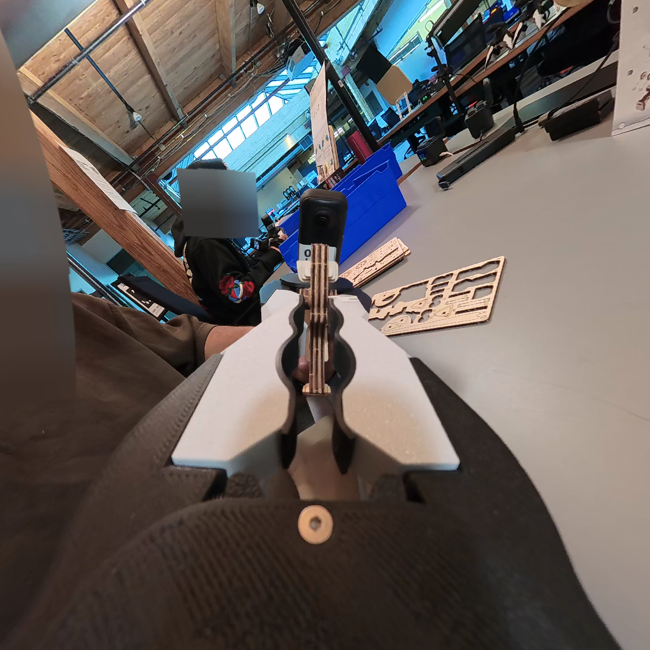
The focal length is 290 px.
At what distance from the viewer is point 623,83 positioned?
0.309 meters

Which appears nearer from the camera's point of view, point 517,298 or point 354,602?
point 354,602

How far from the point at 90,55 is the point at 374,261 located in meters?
4.667

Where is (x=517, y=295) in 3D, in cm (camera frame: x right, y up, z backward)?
(15.7, 2.4, -24.1)

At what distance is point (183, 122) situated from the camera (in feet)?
16.068

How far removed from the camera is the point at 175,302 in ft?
3.882

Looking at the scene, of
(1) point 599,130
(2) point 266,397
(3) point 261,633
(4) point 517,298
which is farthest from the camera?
(1) point 599,130

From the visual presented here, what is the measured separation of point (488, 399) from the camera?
19.0cm

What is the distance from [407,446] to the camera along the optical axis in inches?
2.66

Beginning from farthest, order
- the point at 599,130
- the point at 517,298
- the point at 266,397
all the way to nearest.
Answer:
1. the point at 599,130
2. the point at 517,298
3. the point at 266,397

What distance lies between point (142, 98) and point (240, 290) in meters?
5.016

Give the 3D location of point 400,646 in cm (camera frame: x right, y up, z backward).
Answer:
(1.0, -4.2, -3.8)

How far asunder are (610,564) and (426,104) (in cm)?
278.7

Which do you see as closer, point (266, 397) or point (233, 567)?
point (233, 567)

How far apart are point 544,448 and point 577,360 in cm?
5.9

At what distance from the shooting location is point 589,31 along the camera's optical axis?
1.413 m

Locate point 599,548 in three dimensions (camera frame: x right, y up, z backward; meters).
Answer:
(0.106, -0.087, -0.115)

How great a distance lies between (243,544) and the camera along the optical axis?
47 millimetres

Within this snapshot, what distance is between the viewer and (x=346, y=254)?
0.651 metres

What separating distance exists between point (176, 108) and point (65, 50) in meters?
1.915

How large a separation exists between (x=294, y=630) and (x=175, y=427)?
0.047 m

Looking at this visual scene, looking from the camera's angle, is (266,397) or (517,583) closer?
(517,583)

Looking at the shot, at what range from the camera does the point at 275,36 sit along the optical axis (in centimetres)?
476.7
